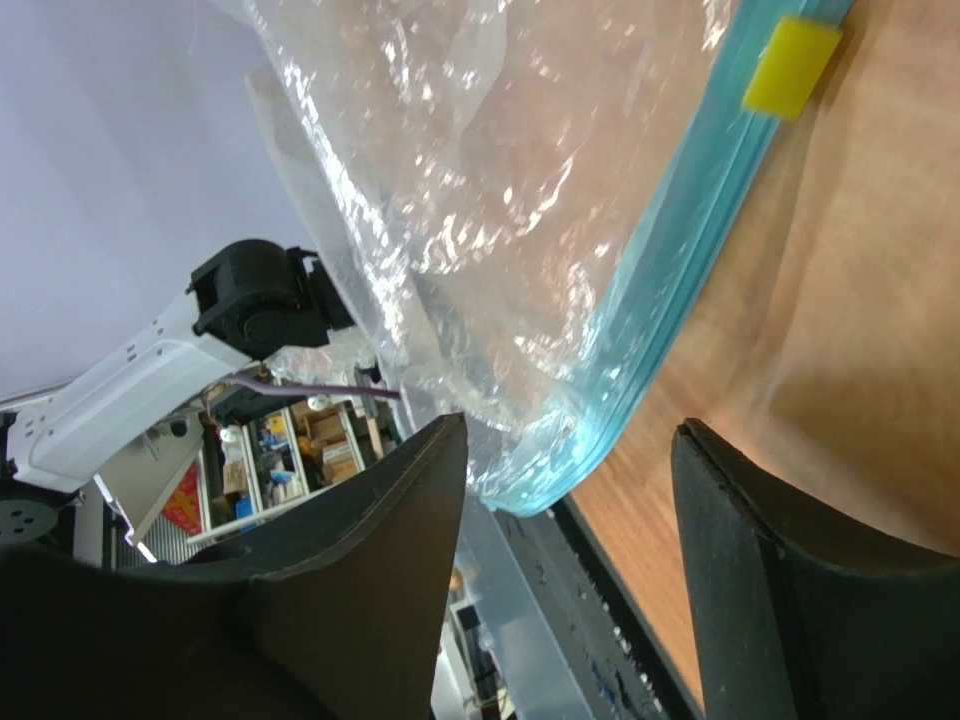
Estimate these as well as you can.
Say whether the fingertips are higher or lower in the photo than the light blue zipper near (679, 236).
The fingertips are lower in the photo.
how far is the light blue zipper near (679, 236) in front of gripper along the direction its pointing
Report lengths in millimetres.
Close to 16 mm.
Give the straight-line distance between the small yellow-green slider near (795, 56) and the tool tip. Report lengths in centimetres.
Around 8.9 cm, I'd say.
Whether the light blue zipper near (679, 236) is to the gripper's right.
Yep.
